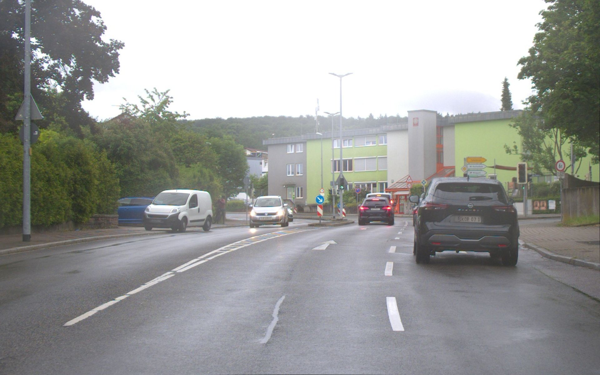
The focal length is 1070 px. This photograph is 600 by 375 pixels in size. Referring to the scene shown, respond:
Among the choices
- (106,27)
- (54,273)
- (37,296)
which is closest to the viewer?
(37,296)

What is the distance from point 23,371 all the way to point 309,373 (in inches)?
87.1

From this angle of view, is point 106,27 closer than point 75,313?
No

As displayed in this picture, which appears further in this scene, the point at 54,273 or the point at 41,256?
the point at 41,256

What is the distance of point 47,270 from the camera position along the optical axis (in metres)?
18.5

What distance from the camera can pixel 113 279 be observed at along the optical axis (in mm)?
16021

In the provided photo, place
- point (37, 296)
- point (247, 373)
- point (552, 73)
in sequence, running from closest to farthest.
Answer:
1. point (247, 373)
2. point (37, 296)
3. point (552, 73)

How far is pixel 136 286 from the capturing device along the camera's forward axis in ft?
48.5

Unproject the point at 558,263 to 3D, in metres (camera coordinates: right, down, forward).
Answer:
(5.00, 1.53, 20.54)

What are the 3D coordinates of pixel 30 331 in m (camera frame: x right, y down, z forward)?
(-2.60, 1.42, 10.38)

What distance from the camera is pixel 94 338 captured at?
9.84 metres

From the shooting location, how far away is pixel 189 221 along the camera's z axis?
42.7 metres

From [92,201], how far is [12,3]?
25.3ft

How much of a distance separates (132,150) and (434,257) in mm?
34704

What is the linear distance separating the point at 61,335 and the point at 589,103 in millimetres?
38922

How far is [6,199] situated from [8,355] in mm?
22230

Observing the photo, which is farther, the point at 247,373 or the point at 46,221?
the point at 46,221

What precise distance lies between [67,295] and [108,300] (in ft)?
2.53

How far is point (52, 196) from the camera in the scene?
1359 inches

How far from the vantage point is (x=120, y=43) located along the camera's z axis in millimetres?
36453

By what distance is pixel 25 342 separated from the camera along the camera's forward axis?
9783 millimetres

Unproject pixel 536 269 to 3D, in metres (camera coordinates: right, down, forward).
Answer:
(4.15, 1.48, 18.62)

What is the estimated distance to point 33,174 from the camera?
28.3m
